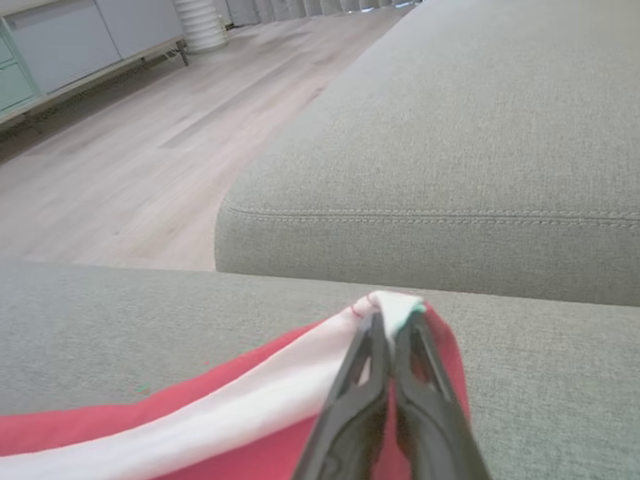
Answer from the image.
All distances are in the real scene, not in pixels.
How far off is the spot at 141,422 from the spot at 163,223?
Answer: ~1.145 meters
Depth to the spot at 562,197, please.
Answer: ~0.324 meters
what depth is the spot at 387,214 at
Answer: ~0.382 meters
How far away from the viewer does the spot at 56,9 sit?
Answer: ~2.269 meters
Is it the spot at 163,223 or the spot at 141,422 that's closer to the camera?
Answer: the spot at 141,422
Quick check: how far is the spot at 387,214 from the spot at 466,265?
Answer: ~0.079 meters
In this picture, how far from the camera is the spot at 357,388?
Answer: ~0.082 meters
